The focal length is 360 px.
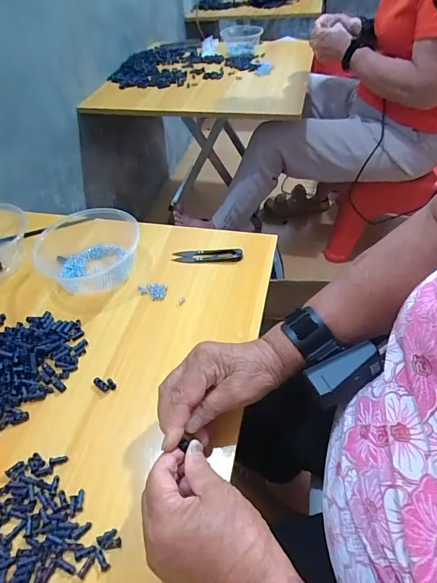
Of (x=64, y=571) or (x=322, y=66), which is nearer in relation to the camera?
(x=64, y=571)

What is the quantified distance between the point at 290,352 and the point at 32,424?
0.276 metres

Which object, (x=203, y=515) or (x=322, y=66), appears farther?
(x=322, y=66)

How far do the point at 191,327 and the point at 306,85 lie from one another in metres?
0.863

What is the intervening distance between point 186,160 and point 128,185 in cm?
33.1

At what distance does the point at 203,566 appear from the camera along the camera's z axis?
23.3 cm

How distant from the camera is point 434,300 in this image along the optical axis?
217 millimetres

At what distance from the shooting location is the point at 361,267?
336 millimetres

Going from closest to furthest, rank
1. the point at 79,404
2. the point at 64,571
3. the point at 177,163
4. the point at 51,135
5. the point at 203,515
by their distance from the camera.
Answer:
1. the point at 203,515
2. the point at 64,571
3. the point at 79,404
4. the point at 51,135
5. the point at 177,163

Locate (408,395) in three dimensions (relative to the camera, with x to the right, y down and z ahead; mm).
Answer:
(123, 67, 230)

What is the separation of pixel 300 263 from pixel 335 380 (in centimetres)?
92.7

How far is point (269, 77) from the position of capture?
98.2 cm

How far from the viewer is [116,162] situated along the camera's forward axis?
3.981 feet

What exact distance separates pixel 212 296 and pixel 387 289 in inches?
9.10

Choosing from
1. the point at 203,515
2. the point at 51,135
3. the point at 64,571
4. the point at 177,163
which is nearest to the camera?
the point at 203,515

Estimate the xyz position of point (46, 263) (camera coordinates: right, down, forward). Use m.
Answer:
(-0.256, -0.042, 0.529)

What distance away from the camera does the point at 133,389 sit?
39.3 cm

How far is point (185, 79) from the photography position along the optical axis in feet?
3.212

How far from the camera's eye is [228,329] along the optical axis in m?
0.450

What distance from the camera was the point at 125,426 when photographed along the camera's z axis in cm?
36.2

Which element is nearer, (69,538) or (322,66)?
(69,538)

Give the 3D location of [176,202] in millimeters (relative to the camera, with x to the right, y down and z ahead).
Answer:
(-153, -321, 1283)

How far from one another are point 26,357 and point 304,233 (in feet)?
3.909
